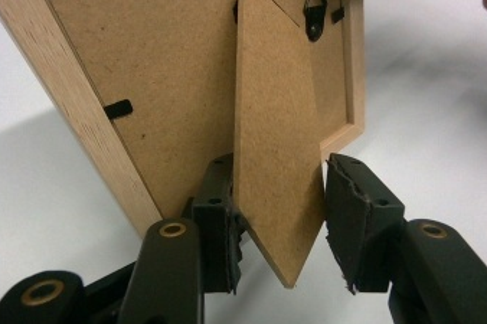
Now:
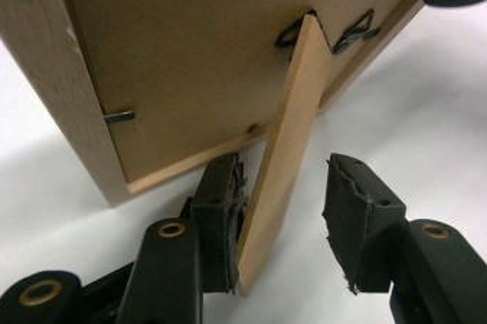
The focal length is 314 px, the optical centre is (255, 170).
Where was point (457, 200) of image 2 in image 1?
[404, 181]
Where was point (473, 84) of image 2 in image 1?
[430, 68]
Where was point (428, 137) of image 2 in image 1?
[378, 121]
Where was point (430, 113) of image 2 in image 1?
[382, 98]
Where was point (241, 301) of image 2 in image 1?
hidden
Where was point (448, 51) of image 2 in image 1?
[406, 38]
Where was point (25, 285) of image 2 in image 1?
on the gripper
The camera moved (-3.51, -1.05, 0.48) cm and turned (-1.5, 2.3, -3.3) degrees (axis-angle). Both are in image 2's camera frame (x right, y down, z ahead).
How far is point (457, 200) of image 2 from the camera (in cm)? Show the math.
Match in image 1: (404, 181)
Lens distortion: small
Corrected for the turn = (404, 181) rotated by (1.5, -2.3, 3.3) degrees = (388, 181)
Shift in x = 388 - 457 = -69 px
Pixels from centre = 388 - 255 = 133 px
Depth = (focal length * move right - pixels from centre * move ahead) / shift = (314 * (-3.51) - 133 * 0.48) / (-69) = (-1102.14 - 63.84) / (-69) = -1165.98 / (-69) = 16.9 cm
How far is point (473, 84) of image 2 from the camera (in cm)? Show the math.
Match in image 1: (430, 68)
Lens distortion: small
Corrected for the turn = (430, 68) rotated by (1.5, -2.3, 3.3) degrees = (421, 71)
Shift in x = 421 - 473 = -52 px
Pixels from centre = 421 - 255 = 166 px
Depth = (focal length * move right - pixels from centre * move ahead) / shift = (314 * (-3.51) - 166 * 0.48) / (-52) = (-1102.14 - 79.68) / (-52) = -1181.82 / (-52) = 22.7 cm
